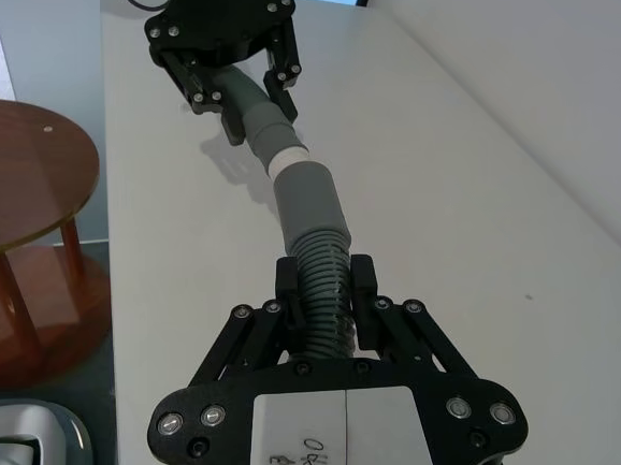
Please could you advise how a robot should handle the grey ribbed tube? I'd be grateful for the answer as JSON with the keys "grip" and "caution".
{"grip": "hold it firmly but gently around its sides", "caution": "avoid crushing the ribbed part or bending it sharply"}

I'd like to know which is nearer the camera: the point at 263,211 or the point at 493,419. Tell me briefly.
Closer: the point at 493,419

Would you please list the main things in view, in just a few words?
Two black grippers, grey ribbed hose, white surface, round brown wooden furniture

Tell me which of the round brown wooden stool at 16,174 and the point at 70,320 sits nearer to the lens. Tell me briefly.
The round brown wooden stool at 16,174, it seems.

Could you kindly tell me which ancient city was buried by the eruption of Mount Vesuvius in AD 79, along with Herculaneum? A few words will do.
Pompeii

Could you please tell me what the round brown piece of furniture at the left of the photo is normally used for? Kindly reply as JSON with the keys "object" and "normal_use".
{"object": "round brown wooden stool or small table", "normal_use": "sitting on or resting things on"}

Tell which is farther away: the point at 49,318 or the point at 208,194. Tell me briefly.
The point at 49,318 is the more distant one.

